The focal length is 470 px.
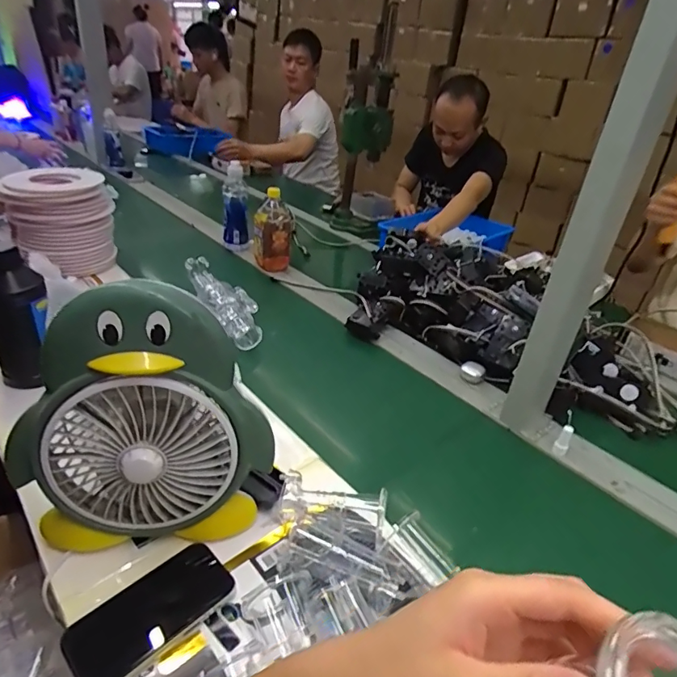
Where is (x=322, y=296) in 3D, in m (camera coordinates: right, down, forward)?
(-0.038, -0.102, 1.125)

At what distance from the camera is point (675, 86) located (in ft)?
1.752

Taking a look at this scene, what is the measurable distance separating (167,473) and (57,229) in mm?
793

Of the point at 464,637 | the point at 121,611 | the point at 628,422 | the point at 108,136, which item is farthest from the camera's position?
the point at 108,136

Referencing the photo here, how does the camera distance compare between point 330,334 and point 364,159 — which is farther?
point 364,159

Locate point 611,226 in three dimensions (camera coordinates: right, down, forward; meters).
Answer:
(0.357, -0.146, 0.608)

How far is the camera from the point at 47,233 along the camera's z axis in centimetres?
101.6

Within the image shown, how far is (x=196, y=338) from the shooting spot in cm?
44.9

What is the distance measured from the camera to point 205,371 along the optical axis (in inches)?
18.27

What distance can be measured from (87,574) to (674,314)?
1.415m

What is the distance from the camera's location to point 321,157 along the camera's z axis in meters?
2.239

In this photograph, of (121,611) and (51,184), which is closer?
(121,611)

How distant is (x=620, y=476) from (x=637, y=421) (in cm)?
13.6

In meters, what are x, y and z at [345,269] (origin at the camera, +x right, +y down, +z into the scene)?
(0.023, -0.235, 1.584)

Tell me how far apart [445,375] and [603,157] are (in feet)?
1.510

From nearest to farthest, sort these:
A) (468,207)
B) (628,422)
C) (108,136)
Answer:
(628,422), (468,207), (108,136)

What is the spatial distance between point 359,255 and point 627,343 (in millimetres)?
832

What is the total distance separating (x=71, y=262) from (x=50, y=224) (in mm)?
114

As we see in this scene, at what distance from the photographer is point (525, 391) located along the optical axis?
733mm

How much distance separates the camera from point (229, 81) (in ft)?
8.286

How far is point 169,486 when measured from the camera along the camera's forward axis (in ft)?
1.596

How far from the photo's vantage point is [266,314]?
3.380 ft

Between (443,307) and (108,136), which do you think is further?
(108,136)
